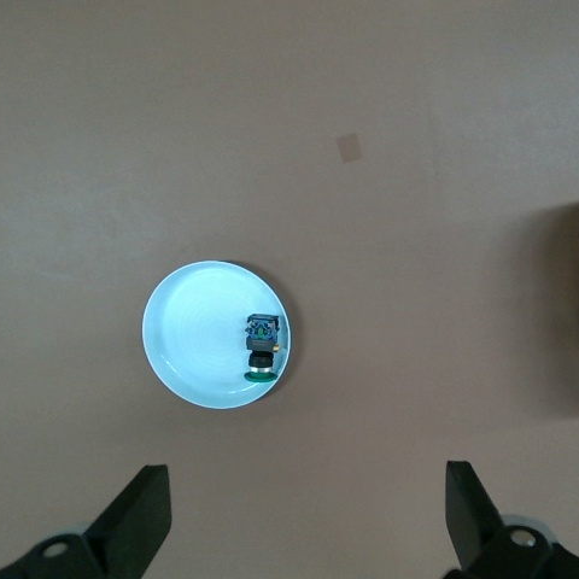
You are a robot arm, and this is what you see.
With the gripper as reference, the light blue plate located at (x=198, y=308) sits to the left.
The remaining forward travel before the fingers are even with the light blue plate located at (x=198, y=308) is 418 mm.
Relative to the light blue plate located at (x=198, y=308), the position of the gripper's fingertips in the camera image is lower.
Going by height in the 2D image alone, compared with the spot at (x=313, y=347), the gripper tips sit lower.
